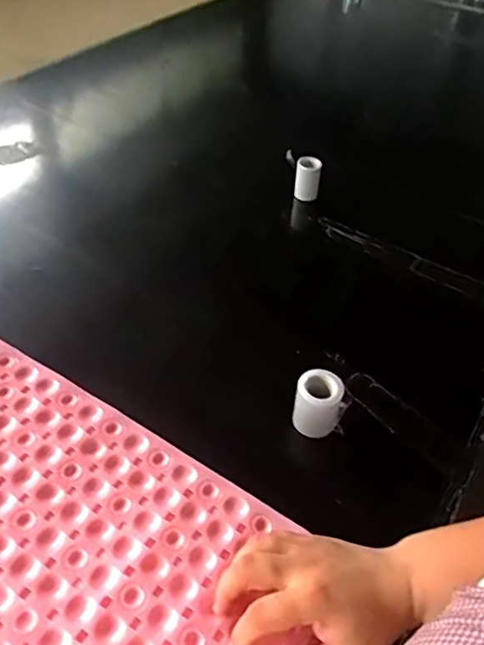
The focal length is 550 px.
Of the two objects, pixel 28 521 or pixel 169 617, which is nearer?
pixel 169 617

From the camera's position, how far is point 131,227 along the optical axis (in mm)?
938

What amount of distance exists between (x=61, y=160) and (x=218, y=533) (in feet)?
2.819

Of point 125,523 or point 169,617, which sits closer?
point 169,617

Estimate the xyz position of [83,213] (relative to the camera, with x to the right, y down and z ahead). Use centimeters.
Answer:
(-27.3, -18.8, 95.7)

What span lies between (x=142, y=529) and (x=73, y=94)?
1.097 metres

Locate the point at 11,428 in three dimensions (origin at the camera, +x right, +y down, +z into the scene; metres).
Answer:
(-0.216, 0.099, 0.521)

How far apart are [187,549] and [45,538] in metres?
0.117

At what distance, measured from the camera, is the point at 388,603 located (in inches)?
15.60

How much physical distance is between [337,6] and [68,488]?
2656 millimetres

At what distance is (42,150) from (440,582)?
1.017 metres

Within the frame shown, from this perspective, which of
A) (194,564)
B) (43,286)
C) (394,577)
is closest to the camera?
(394,577)

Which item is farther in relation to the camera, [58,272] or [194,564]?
[58,272]

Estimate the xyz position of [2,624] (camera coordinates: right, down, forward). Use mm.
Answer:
(-177, 222, 409)

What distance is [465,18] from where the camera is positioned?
2.177 meters

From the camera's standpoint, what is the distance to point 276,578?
405mm

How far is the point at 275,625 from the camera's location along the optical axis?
15.20 inches

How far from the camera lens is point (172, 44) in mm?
1601

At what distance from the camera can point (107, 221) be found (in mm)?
957

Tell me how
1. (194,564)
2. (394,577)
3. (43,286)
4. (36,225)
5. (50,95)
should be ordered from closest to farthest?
1. (394,577)
2. (194,564)
3. (43,286)
4. (36,225)
5. (50,95)

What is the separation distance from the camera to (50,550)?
448mm

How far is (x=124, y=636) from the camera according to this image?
408 mm

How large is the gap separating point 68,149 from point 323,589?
96.0 centimetres
